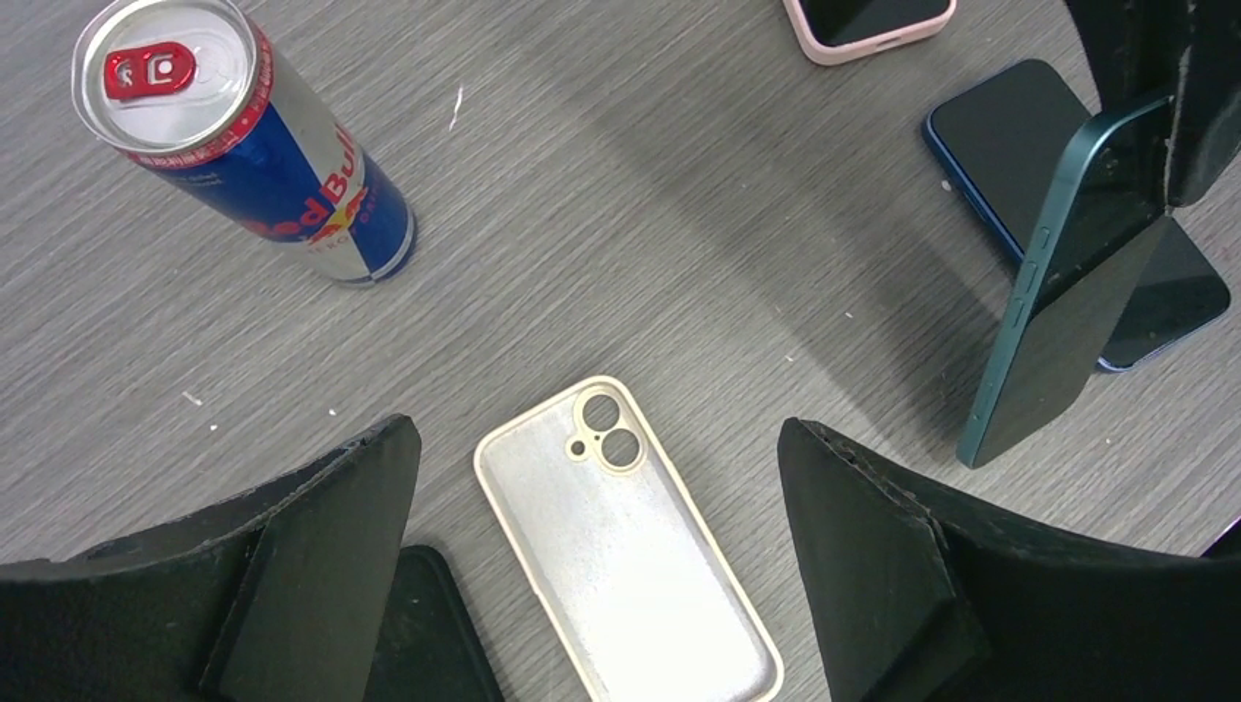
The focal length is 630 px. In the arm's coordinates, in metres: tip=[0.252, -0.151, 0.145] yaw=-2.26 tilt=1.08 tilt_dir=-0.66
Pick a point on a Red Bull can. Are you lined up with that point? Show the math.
Red Bull can: pixel (192, 95)
Where the gripper would land if lowered straight down: (624, 457)
Gap right in the picture ≈ -0.115 m
Gap up in the picture ≈ 0.091 m
Picture right, in the arm's axes = (cos(yaw), sin(yaw)) = (cos(-2.26), sin(-2.26)) = (-0.636, -0.772)
Picture up, in the arm's axes = (-sin(yaw), cos(yaw)) = (0.772, -0.636)
Move = gap right × picture right + gap up × picture up = -0.115 × (-0.636, -0.772) + 0.091 × (0.772, -0.636) = (0.143, 0.031) m
Target = tip + move = (0.252, -0.151) + (0.143, 0.031) = (0.395, -0.120) m
Length of the move = √(0.143² + 0.031²) = 0.146 m
Lined up (within 0.02 m)? 0.146 ≥ 0.02, so no
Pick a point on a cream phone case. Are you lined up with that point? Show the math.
Cream phone case: pixel (649, 607)
Where the gripper would land if lowered straight down: (624, 457)
Gap right in the picture ≈ 0.011 m
Gap up in the picture ≈ -0.064 m
Picture right, in the arm's axes = (cos(yaw), sin(yaw)) = (cos(-2.26), sin(-2.26)) = (-0.636, -0.772)
Picture up, in the arm's axes = (-sin(yaw), cos(yaw)) = (0.772, -0.636)
Move = gap right × picture right + gap up × picture up = 0.011 × (-0.636, -0.772) + (-0.064) × (0.772, -0.636) = (-0.056, 0.032) m
Target = tip + move = (0.252, -0.151) + (-0.056, 0.032) = (0.196, -0.119) m
Length of the move = √((-0.056)² + 0.032²) = 0.064 m
Lined up (within 0.02 m)? 0.064 ≥ 0.02, so no
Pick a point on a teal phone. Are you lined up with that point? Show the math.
Teal phone: pixel (1101, 227)
Where the gripper would land if lowered straight down: (624, 457)
Gap right in the picture ≈ 0.148 m
Gap up in the picture ≈ 0.065 m
Picture right, in the arm's axes = (cos(yaw), sin(yaw)) = (cos(-2.26), sin(-2.26)) = (-0.636, -0.772)
Picture up, in the arm's axes = (-sin(yaw), cos(yaw)) = (0.772, -0.636)
Move = gap right × picture right + gap up × picture up = 0.148 × (-0.636, -0.772) + 0.065 × (0.772, -0.636) = (-0.044, -0.156) m
Target = tip + move = (0.252, -0.151) + (-0.044, -0.156) = (0.208, -0.307) m
Length of the move = √((-0.044)² + (-0.156)²) = 0.162 m
Lined up (within 0.02 m)? 0.162 ≥ 0.02, so no
